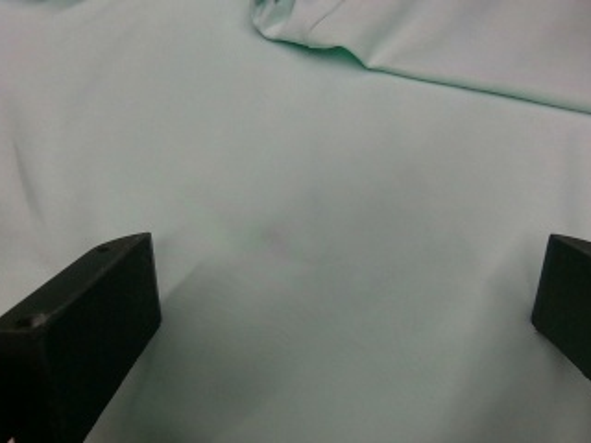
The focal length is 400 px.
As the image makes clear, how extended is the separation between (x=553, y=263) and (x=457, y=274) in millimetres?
26

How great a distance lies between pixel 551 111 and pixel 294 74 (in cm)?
8.5

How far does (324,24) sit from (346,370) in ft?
0.396

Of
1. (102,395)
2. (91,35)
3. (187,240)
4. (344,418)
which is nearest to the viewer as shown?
(102,395)

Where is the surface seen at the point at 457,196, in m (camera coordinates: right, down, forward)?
(0.046, -0.007, 0.113)

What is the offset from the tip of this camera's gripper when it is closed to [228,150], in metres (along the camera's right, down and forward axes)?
(-0.034, -0.029, 0.009)

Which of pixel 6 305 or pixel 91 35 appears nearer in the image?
pixel 6 305

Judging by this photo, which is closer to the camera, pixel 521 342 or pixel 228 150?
pixel 521 342

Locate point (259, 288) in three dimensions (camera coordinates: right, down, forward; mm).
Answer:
(-9, 17, 102)

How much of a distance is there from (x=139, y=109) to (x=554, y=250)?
12.2 centimetres

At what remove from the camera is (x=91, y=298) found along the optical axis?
0.214ft

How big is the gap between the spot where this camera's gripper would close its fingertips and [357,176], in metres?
0.021

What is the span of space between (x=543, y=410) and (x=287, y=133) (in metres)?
0.098

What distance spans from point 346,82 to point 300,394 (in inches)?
3.84

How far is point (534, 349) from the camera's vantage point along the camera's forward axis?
0.093 metres

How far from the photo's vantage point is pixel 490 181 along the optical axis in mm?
115

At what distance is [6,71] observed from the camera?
14.1cm

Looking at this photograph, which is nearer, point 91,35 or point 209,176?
point 209,176

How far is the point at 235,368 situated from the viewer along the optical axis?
0.093 meters

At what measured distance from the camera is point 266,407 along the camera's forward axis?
0.292 ft

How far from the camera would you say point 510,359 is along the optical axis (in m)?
0.092

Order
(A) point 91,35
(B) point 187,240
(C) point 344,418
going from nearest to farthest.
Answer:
(C) point 344,418 → (B) point 187,240 → (A) point 91,35

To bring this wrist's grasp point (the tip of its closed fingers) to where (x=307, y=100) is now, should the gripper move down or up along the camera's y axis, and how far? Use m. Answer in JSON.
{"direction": "up", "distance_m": 0.047}

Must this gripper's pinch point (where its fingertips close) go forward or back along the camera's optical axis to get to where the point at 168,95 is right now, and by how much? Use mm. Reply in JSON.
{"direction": "forward", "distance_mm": 20}

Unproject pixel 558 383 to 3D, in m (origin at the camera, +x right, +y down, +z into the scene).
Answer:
(0.061, 0.037, 0.089)

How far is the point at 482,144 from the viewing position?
12.1cm

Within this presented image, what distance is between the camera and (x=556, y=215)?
4.30 inches
